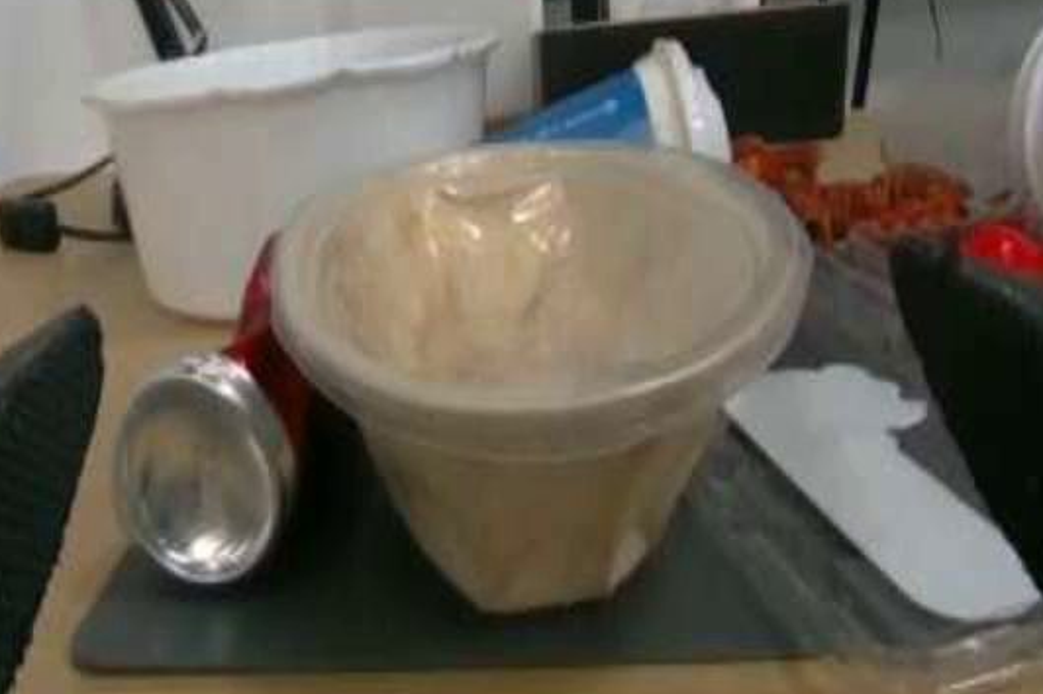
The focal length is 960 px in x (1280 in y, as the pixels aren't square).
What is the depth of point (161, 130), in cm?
43.7
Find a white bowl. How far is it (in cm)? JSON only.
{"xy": [230, 138], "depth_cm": 42.8}
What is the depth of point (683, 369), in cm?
18.8
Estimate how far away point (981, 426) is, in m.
0.101
